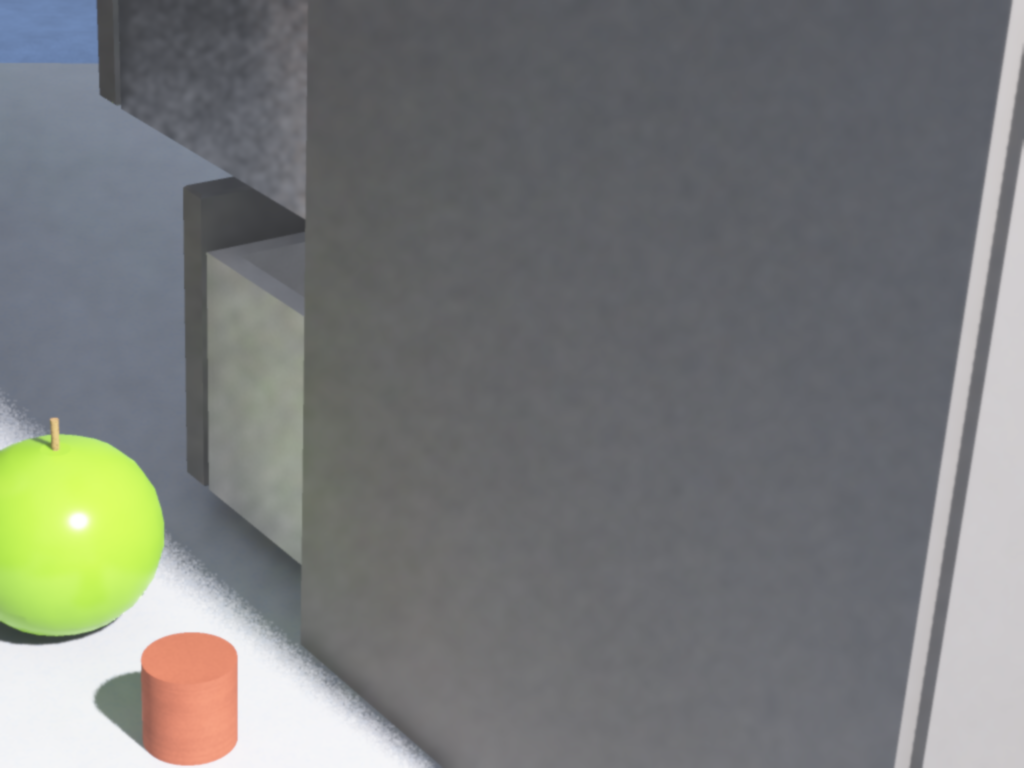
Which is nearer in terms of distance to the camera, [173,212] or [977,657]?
[977,657]

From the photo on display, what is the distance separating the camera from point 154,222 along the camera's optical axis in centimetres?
99.9

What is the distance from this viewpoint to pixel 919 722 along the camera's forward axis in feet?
1.52

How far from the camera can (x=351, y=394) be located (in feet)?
2.03

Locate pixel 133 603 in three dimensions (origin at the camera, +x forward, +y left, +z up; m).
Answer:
(0.670, 0.118, -0.068)

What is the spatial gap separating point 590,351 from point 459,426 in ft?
0.22

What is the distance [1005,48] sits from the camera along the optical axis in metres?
0.40

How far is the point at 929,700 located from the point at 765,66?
5.46 inches

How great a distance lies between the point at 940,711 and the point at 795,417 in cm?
7.0

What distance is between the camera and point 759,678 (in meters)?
0.49

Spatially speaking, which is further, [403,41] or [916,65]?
[403,41]

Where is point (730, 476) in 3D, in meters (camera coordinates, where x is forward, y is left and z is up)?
(0.488, -0.050, -0.021)

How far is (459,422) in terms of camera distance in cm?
57.5

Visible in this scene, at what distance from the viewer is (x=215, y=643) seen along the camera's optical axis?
2.051 feet

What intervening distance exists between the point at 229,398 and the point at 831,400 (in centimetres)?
31.0

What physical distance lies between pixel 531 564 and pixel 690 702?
0.212 feet

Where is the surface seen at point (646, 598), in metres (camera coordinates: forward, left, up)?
(0.524, -0.033, -0.052)

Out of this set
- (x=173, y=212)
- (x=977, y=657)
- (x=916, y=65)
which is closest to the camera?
(x=916, y=65)

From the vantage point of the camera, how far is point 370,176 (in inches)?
22.99

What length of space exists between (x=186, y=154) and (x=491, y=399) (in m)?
0.56

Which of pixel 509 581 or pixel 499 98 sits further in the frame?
pixel 509 581

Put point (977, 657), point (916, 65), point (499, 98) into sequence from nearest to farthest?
point (916, 65) → point (977, 657) → point (499, 98)

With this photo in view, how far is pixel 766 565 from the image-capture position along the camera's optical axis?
1.589ft
